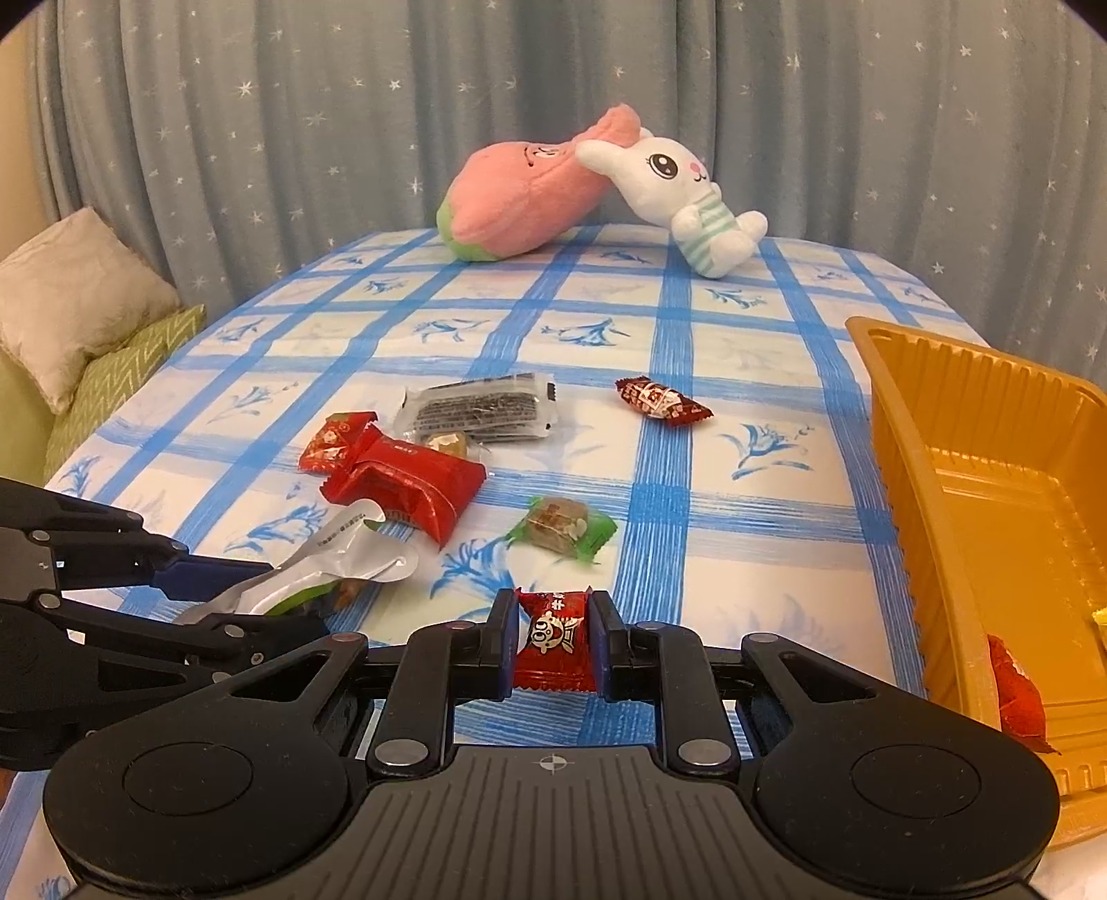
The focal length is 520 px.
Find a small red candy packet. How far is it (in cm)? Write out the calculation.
Location: (555, 660)
Opposite edges: (554, 592), (554, 690)
Size in pixels = 690 - 592 = 98 px
Physical size ≈ 2.6 cm
Distance from the camera = focal length × physical size / size in pixels = 520 × 2.6 / 98 = 13.8 cm
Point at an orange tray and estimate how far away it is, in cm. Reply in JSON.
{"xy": [989, 445], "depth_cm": 23.1}
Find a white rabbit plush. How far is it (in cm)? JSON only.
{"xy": [659, 176], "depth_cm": 39.3}
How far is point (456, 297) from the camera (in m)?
0.442
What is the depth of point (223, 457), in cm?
28.0
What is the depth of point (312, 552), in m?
0.181
